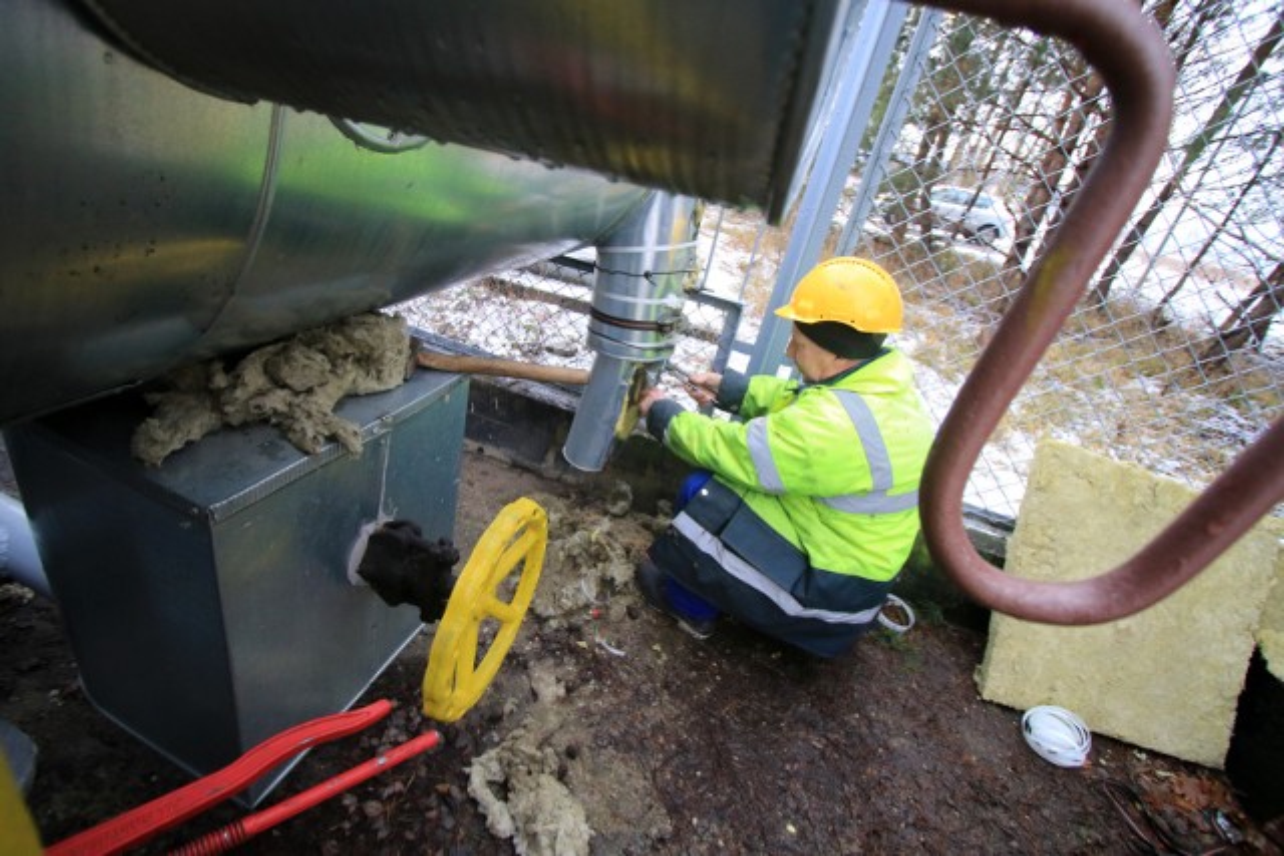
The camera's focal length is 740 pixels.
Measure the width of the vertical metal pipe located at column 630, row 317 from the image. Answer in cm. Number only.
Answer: 18.2
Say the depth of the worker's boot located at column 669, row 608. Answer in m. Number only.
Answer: 1.908
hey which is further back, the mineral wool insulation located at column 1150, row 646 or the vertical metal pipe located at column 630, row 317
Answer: mineral wool insulation
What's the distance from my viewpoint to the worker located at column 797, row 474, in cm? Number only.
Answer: 157.4
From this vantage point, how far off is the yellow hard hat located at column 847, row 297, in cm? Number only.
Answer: 156.8
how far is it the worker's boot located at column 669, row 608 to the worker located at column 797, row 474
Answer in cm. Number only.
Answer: 56.2
